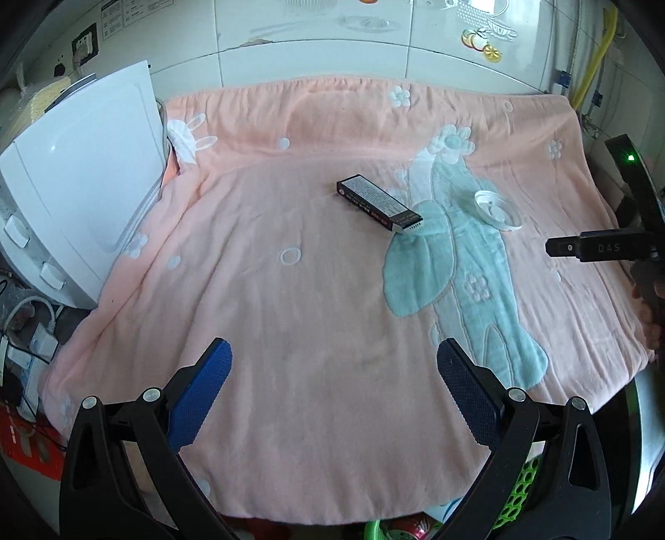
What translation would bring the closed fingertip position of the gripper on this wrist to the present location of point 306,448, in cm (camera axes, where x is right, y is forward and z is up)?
(-2.1, 3.3, -10.6)

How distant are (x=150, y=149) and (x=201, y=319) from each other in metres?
0.286

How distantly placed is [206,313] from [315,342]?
0.114m

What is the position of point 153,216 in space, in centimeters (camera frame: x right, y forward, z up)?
(-24.8, 28.2, 7.1)

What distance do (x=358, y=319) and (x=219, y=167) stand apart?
1.178 ft

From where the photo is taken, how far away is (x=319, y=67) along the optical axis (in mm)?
334

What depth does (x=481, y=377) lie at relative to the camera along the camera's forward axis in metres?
0.073

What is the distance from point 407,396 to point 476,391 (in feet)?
0.462

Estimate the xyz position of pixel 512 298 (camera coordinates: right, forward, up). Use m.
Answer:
(0.216, 0.257, -0.037)

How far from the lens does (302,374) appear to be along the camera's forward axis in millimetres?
205

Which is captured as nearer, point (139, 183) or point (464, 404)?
point (464, 404)

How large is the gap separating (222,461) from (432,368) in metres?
0.199

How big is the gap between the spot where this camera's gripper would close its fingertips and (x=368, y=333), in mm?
108

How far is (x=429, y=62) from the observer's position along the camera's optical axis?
0.323m

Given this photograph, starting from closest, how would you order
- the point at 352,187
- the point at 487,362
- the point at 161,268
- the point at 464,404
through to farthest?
the point at 464,404 → the point at 487,362 → the point at 161,268 → the point at 352,187

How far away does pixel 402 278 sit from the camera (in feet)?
0.893

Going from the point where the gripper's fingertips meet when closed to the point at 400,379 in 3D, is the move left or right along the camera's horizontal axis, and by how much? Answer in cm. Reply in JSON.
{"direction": "right", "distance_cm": 5.8}

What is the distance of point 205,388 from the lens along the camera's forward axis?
8.0 centimetres

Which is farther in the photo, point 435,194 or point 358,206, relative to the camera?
point 435,194

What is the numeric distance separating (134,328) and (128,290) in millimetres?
50

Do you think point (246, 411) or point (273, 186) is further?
point (273, 186)

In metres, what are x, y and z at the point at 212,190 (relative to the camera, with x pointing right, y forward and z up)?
(-0.194, 0.360, 0.124)

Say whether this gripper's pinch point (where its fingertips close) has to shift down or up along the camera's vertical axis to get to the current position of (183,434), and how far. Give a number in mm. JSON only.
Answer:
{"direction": "down", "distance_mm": 19}

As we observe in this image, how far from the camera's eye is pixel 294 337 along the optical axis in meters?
0.226

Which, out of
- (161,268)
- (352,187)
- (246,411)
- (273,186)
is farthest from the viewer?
(273,186)

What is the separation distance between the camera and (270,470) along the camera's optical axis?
14.7 cm

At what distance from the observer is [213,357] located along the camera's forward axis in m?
0.089
